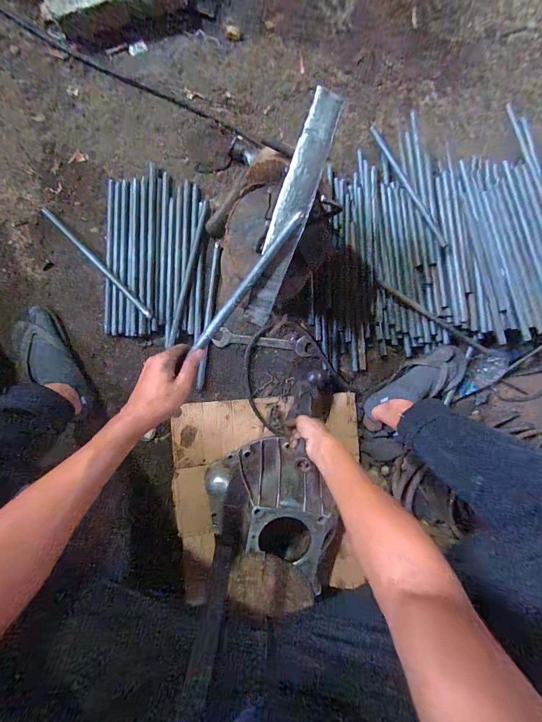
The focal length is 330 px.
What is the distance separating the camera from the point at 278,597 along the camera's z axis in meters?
0.556

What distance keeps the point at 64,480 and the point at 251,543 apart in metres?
0.435

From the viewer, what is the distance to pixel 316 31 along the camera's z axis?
0.765 meters

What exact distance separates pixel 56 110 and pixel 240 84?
40.5 centimetres

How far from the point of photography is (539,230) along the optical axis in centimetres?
70.5

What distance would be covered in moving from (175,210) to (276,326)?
34.6cm

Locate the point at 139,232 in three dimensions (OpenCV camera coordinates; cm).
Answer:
(-28.8, -28.2, 71.6)

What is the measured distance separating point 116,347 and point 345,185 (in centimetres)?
64.3

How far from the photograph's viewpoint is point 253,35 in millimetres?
750

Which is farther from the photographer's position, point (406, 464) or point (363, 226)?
point (406, 464)

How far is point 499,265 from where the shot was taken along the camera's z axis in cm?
71.8

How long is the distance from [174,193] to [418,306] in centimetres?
61.1

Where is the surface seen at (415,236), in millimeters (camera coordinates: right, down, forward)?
(327, -283, 743)

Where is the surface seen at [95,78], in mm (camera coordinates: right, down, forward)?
(-382, -615, 713)

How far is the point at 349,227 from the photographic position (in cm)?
74.7

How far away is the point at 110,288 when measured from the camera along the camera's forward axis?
0.712m

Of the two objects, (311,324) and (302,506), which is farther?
(311,324)

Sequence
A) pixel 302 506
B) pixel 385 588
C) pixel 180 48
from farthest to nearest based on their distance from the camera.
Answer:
pixel 180 48
pixel 302 506
pixel 385 588

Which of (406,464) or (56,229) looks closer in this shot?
(56,229)

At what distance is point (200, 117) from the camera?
742mm

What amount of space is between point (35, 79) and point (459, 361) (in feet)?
3.690

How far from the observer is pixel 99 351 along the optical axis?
28.31 inches

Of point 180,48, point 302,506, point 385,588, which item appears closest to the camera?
point 385,588
